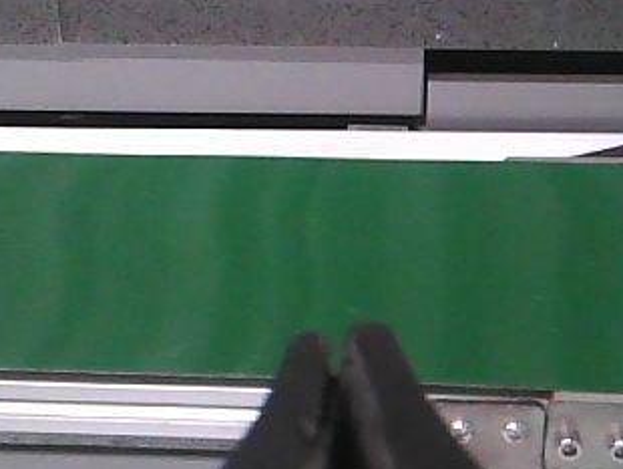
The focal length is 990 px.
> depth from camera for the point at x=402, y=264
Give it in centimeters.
35.6
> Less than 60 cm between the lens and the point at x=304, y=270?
Yes.
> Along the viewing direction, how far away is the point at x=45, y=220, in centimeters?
39.0
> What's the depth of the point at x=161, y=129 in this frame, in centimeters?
63.2
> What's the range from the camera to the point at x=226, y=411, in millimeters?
308
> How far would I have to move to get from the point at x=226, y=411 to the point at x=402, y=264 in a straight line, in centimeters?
8.7
